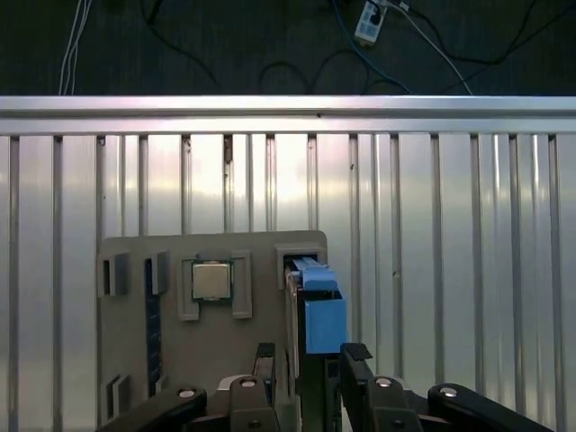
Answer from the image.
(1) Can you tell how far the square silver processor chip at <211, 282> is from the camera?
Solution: 313 millimetres
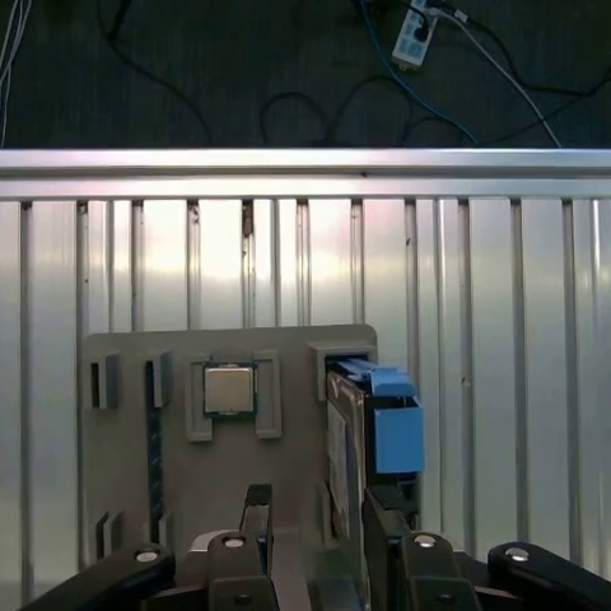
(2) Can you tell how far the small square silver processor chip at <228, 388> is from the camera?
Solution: 342 millimetres
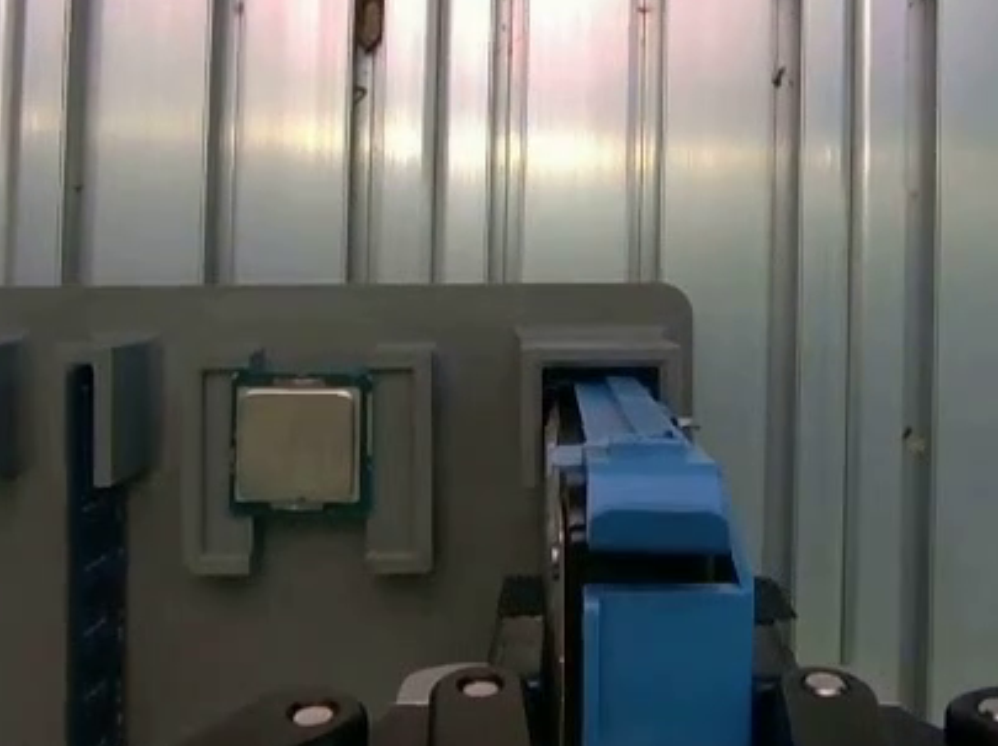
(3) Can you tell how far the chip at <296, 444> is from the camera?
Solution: 253 millimetres
